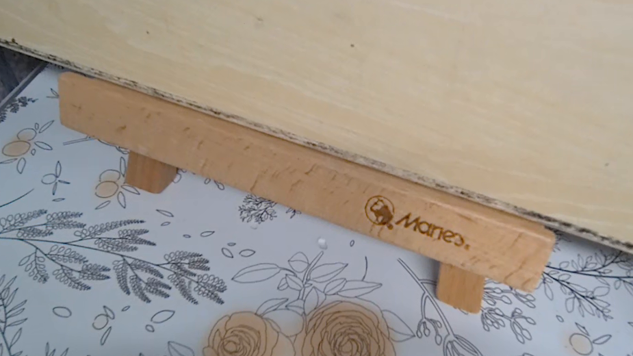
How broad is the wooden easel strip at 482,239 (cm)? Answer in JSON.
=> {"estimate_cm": 2.1}
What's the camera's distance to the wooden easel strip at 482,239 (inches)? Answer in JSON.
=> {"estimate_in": 6.0}
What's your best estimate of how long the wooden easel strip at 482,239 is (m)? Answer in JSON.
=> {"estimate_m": 0.189}
